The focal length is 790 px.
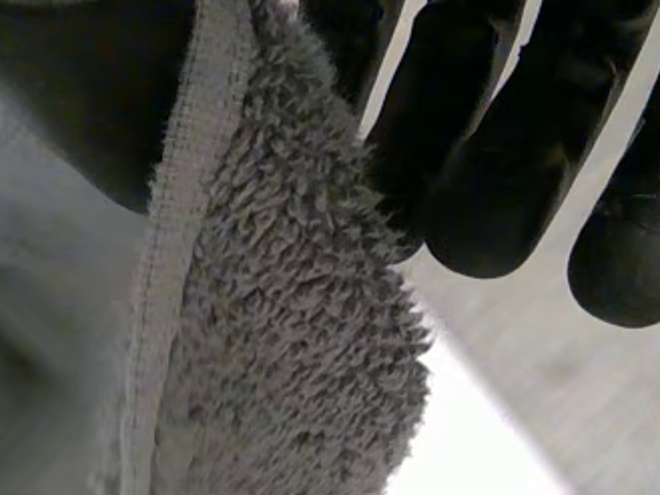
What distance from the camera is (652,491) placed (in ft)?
2.11

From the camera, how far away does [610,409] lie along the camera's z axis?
659 mm

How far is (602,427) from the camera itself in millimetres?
663

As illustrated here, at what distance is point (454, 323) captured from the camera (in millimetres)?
735

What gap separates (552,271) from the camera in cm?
68.3

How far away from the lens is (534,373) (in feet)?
2.28

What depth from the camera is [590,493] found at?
2.197 feet

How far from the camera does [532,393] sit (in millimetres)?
697
